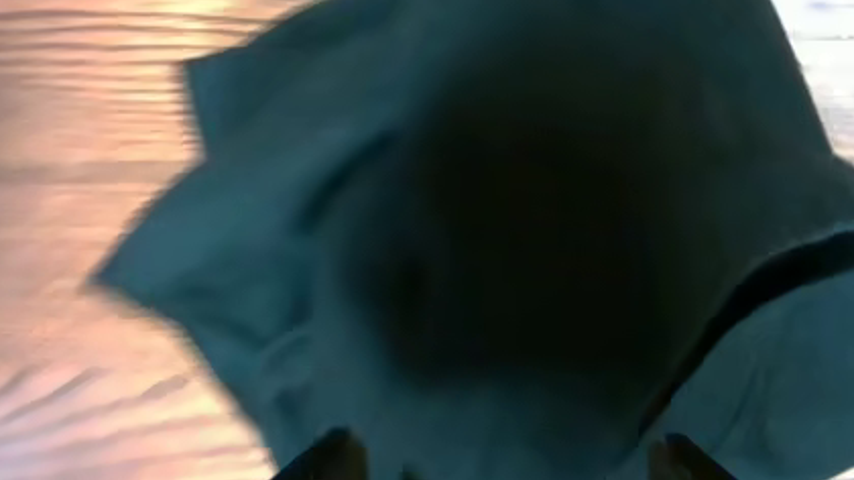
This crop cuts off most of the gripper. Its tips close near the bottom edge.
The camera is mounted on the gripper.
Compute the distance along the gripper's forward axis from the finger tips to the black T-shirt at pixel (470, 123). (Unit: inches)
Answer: 5.7 inches
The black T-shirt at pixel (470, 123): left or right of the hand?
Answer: left
